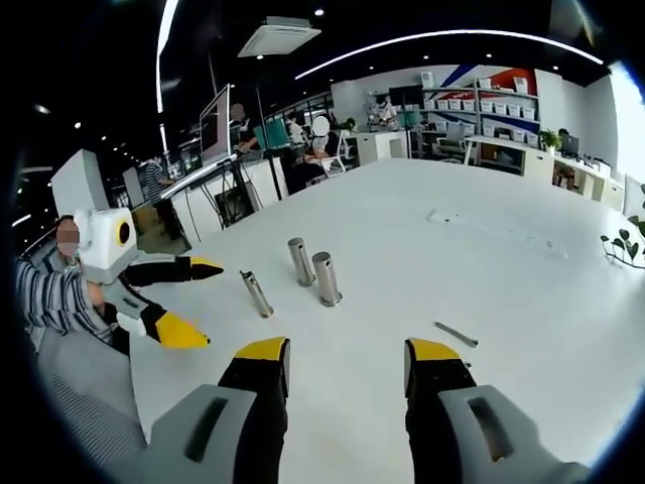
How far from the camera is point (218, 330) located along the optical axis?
0.755 feet

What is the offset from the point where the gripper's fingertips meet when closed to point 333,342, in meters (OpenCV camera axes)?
(-0.007, 0.035, 0.076)

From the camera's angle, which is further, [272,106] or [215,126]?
[272,106]

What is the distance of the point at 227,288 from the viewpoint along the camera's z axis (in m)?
0.302

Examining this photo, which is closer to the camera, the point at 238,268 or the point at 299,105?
the point at 238,268

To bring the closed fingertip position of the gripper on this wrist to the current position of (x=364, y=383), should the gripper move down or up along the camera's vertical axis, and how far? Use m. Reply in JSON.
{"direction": "down", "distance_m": 0.057}

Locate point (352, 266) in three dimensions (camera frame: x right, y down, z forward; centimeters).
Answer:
(2.3, 2.8, 30.5)

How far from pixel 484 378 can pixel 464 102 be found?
5.225m

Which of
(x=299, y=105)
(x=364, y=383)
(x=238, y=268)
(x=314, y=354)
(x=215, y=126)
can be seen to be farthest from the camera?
(x=299, y=105)

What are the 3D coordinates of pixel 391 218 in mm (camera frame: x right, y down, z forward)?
(111, -58, 416)

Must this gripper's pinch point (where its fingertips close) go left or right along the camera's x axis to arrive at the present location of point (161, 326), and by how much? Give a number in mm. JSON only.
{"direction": "left", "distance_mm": 143}

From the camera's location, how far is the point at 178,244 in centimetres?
250.2

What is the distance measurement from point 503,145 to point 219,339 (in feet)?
10.158

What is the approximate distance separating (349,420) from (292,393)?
2.24 inches

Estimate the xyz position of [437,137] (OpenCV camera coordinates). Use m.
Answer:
(2.299, -2.470, 3.972)

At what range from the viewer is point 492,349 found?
0.489 ft

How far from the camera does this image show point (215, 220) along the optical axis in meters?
1.810

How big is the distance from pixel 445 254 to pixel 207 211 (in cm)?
203.4

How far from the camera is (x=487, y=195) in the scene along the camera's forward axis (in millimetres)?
457

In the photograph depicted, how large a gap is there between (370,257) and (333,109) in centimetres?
626.4

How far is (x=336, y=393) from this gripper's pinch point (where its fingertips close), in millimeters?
70

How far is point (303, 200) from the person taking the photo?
0.601 m

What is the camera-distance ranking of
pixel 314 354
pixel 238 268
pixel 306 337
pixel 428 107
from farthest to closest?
1. pixel 428 107
2. pixel 238 268
3. pixel 306 337
4. pixel 314 354

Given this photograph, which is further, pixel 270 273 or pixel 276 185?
pixel 276 185

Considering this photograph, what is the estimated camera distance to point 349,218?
445 millimetres

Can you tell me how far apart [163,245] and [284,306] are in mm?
3609

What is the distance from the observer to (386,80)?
425.7cm
